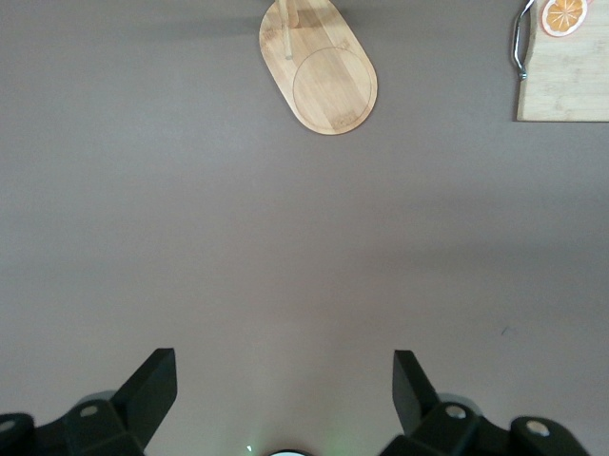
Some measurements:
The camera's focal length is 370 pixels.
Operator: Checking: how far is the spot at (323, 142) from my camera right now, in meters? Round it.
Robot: Approximately 0.59 m
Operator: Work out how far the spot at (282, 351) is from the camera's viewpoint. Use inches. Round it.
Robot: Approximately 26 in
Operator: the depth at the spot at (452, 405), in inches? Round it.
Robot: Approximately 4 in
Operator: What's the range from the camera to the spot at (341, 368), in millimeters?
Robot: Approximately 663 mm
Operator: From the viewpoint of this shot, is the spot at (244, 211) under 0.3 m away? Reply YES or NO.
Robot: NO
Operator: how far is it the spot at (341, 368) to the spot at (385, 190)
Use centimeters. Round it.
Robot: Approximately 33 cm
